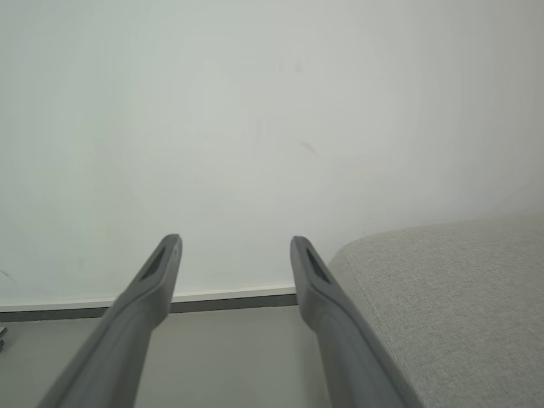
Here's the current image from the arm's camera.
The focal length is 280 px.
When the white wall at 217,114 and pixel 491,353 are compared by camera distance, the farther is the white wall at 217,114.
The depth of pixel 386,259 is fifteen inches.
Between pixel 100,344 and pixel 169,353, the lens is nearest to pixel 100,344.
From the viewpoint of this photo, pixel 336,216 is twenty-seven inches away.
The distance of pixel 354,55 from the white wall at 217,114 is about eleven inches.
